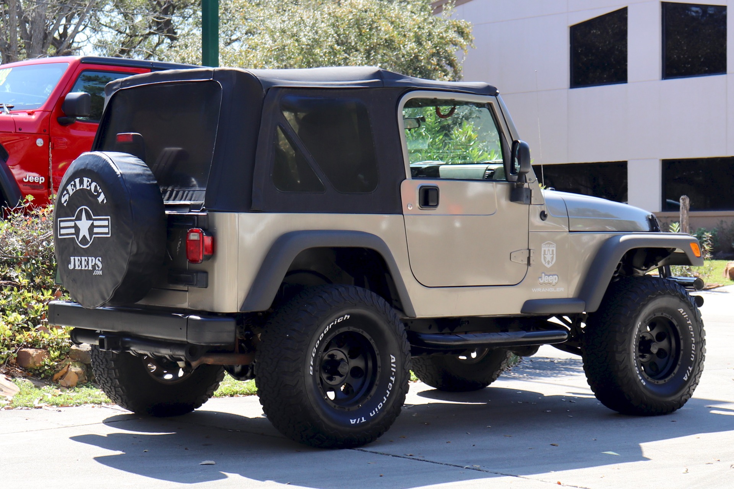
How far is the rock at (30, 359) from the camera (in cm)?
724.2
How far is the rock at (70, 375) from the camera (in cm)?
732.0
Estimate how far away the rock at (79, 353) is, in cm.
740.6
